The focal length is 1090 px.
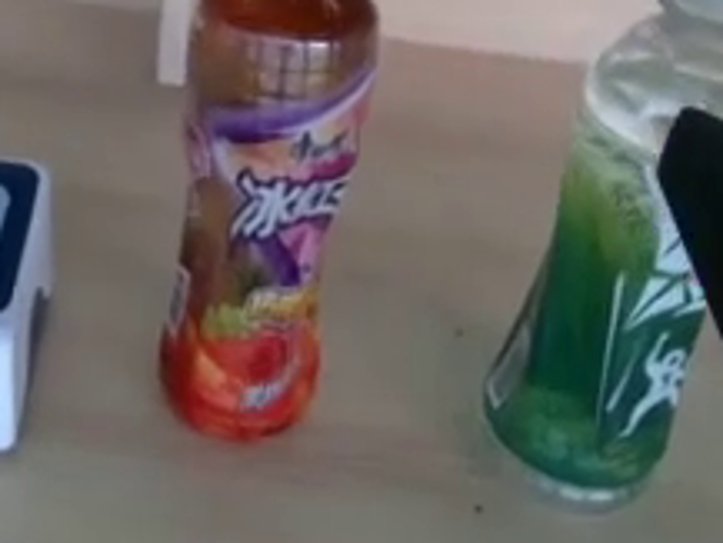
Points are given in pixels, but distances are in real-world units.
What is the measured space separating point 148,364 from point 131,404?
26 mm

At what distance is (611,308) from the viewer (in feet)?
1.232

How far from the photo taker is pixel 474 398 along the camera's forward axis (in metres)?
0.479

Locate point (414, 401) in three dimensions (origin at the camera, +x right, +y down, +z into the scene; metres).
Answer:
(0.019, 0.054, 0.471)

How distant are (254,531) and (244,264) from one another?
0.323ft

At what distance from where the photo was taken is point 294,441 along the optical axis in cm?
44.1

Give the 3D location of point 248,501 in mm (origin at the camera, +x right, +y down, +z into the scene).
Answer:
(-44, 85, 411)

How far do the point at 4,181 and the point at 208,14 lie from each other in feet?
0.495

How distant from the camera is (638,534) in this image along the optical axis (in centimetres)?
43.5

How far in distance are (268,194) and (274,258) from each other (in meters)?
0.030

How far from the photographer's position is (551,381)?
1.332 ft

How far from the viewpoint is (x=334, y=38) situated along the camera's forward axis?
1.062 feet

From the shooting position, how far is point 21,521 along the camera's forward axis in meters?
0.384

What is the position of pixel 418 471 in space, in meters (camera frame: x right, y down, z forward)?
(0.019, 0.077, 0.440)

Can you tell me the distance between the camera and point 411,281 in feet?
1.759

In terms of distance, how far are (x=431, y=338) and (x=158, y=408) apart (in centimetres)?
13.3

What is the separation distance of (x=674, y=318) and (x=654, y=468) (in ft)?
0.282

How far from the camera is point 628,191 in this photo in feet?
1.167
